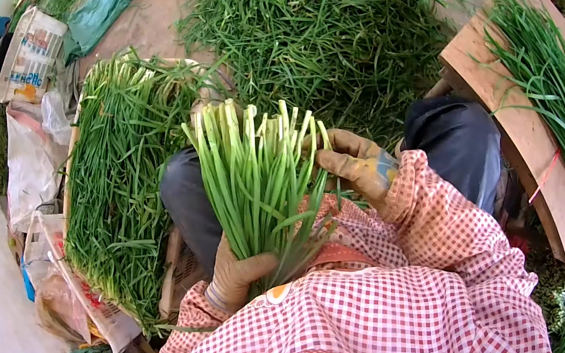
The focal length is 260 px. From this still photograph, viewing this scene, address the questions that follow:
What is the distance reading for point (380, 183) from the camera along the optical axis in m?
0.27

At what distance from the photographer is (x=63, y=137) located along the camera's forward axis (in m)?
0.91

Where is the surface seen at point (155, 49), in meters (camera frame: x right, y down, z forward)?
(-0.556, -0.576, 0.956)

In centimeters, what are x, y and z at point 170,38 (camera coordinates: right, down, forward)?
(-47.5, -60.9, 93.7)

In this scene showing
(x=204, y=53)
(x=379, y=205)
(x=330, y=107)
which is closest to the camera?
(x=379, y=205)

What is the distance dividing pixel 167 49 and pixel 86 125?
1.897 ft

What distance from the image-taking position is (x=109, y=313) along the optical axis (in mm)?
671

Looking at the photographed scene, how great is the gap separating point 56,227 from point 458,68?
130.5 centimetres

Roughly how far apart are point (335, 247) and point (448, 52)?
36.4cm

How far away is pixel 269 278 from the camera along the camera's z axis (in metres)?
0.32

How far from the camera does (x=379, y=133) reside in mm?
736

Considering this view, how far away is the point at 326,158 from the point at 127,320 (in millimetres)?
866

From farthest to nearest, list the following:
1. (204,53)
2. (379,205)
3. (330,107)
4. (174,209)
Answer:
(204,53), (330,107), (174,209), (379,205)

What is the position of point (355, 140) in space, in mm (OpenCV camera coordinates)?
(87, -42, 298)

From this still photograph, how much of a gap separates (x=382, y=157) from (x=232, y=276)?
22.7 cm

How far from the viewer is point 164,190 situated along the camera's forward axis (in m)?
0.40

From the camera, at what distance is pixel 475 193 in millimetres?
290

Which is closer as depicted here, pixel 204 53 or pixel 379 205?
pixel 379 205

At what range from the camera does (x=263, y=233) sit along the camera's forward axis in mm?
303

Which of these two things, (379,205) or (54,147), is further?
(54,147)

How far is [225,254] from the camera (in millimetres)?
330

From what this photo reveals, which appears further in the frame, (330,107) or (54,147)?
(54,147)

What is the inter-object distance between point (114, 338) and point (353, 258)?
0.84m
